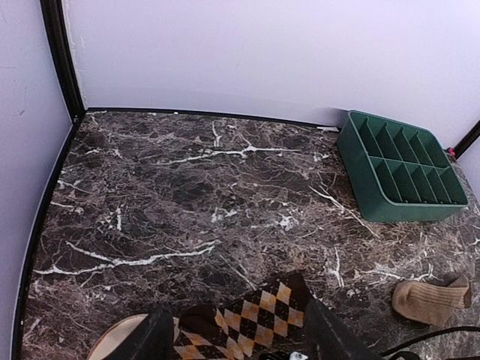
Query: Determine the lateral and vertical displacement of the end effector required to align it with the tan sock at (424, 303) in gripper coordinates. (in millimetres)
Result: right: 334 mm; down: 249 mm
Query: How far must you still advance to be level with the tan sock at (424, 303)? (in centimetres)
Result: 15.6 cm
